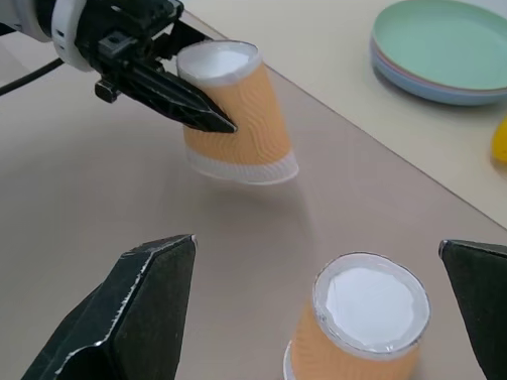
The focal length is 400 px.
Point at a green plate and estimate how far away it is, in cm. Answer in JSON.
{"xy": [450, 42], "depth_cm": 50.2}
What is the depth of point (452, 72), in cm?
47.1
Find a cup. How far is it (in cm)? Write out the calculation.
Pixel: (254, 155)
Opposite edges: (205, 42), (249, 182)
Size in pixels = √((249 - 205)² + (182 - 42)²) = 147 px
Actual size ≈ 10.1 cm
Depth = focal length × actual size / size in pixels = 400 × 10.1 / 147 = 27.5 cm
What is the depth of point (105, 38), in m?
0.228
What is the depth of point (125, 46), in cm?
22.9
